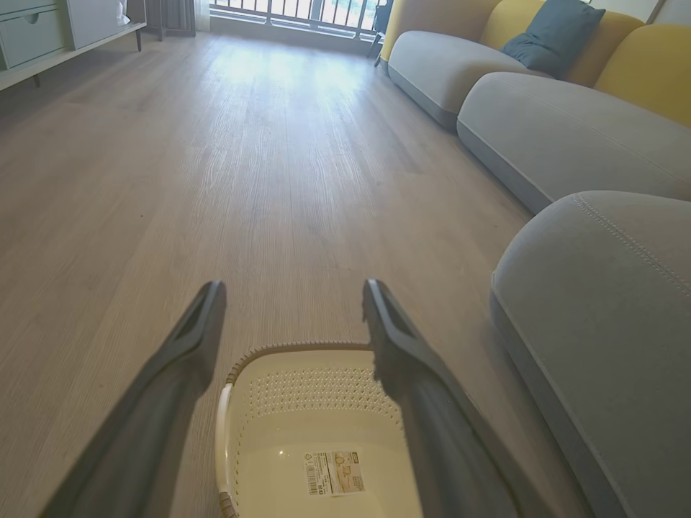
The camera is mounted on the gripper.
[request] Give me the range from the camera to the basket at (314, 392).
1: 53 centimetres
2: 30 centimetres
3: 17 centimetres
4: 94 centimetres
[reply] 1
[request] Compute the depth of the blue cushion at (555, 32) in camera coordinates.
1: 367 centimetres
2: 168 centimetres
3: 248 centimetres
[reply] 2
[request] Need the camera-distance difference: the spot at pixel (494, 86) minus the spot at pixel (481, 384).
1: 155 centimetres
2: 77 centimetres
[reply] 2
